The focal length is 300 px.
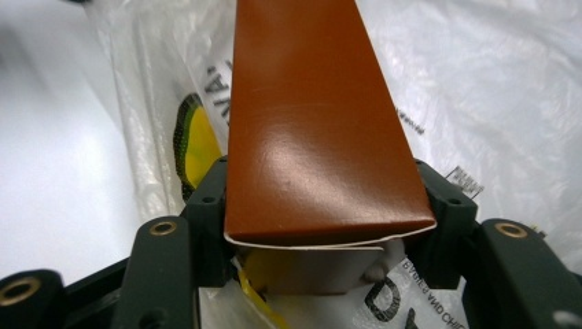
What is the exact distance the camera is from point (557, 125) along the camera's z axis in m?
0.153

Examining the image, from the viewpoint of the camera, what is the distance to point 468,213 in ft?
0.224

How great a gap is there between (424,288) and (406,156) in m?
0.051

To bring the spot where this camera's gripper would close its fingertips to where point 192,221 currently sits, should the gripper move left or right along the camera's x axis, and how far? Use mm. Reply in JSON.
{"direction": "left", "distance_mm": 32}

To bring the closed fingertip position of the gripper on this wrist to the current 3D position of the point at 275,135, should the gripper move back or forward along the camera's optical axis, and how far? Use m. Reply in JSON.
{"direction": "back", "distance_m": 0.031}

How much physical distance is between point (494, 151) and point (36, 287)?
17.6 centimetres

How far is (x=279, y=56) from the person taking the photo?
9.9cm

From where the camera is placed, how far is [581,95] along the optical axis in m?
0.162

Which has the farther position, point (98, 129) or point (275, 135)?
point (98, 129)

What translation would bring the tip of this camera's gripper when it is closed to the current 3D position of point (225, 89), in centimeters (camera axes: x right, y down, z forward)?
(-4.5, -4.8, 5.3)

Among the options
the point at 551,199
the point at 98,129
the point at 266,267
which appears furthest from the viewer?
the point at 98,129

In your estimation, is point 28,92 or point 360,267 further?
point 28,92

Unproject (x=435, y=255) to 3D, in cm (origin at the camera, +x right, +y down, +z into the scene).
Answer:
(3.5, 2.2, 7.2)

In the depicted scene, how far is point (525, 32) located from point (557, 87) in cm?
4.6

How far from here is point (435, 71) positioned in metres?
0.176

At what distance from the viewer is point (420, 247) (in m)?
0.075

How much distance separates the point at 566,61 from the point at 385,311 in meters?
0.184

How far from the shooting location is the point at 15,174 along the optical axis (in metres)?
0.146

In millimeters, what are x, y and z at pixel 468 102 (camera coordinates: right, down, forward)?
(98, -34, 164)

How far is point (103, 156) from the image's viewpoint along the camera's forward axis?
0.494ft

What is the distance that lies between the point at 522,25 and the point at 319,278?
0.703ft

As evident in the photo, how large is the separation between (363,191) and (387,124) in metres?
0.023

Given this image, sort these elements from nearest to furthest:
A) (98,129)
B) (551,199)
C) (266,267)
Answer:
(266,267) → (551,199) → (98,129)

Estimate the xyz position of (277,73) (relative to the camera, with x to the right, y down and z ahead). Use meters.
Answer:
(-0.004, -0.029, 0.094)

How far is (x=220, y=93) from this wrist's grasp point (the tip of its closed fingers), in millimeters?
83

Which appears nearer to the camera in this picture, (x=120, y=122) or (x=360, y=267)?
(x=360, y=267)

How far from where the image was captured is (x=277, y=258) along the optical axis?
0.071m
